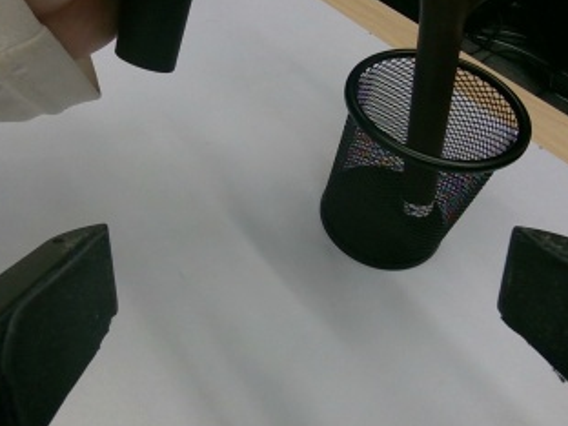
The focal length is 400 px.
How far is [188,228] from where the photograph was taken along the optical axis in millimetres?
252

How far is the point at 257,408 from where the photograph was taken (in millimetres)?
194

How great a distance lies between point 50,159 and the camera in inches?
10.79

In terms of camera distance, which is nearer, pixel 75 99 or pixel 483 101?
pixel 75 99

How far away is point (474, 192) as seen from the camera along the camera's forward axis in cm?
19.7

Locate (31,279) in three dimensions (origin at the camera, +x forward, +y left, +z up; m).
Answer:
(0.061, 0.040, -0.011)

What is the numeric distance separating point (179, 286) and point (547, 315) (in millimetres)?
189

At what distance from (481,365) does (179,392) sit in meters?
0.16

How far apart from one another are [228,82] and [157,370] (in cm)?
24.2

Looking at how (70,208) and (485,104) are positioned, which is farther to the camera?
(70,208)

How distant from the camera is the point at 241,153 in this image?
0.29 metres

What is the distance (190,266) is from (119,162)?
0.10 m

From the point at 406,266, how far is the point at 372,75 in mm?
116

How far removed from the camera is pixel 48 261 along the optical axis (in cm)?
6.7

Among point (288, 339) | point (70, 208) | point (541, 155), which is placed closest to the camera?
point (288, 339)

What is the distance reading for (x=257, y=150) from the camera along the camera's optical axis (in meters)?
0.30

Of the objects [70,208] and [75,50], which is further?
[70,208]

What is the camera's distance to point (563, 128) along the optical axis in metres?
0.38

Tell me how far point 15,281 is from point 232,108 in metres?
0.28

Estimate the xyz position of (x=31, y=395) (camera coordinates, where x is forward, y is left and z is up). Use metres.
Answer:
(0.057, 0.037, -0.027)

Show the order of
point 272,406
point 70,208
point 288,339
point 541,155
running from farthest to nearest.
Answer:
point 541,155, point 70,208, point 288,339, point 272,406

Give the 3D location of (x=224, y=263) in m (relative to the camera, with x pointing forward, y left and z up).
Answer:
(0.240, 0.036, -0.030)

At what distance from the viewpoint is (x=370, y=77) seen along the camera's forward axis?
213 mm
